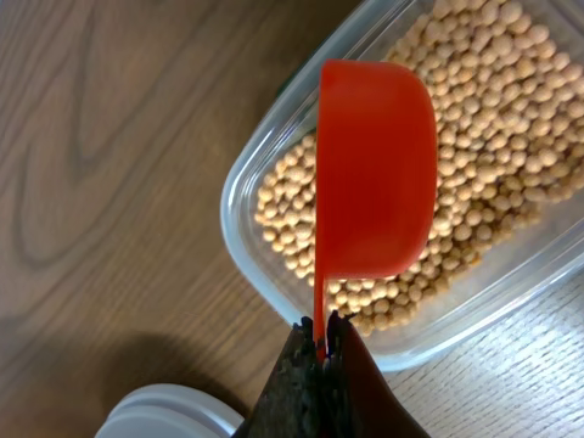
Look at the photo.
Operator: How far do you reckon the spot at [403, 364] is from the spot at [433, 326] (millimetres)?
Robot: 20
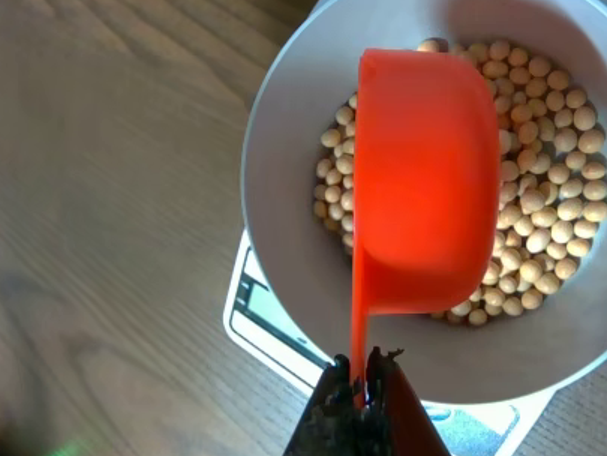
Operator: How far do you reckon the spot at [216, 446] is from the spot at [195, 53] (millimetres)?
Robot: 232
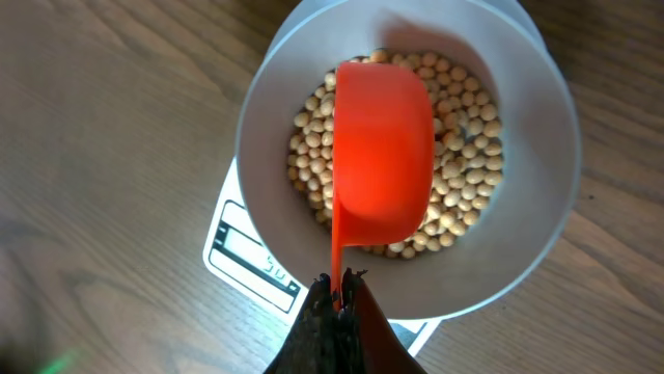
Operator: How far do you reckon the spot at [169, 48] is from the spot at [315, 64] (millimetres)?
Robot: 145
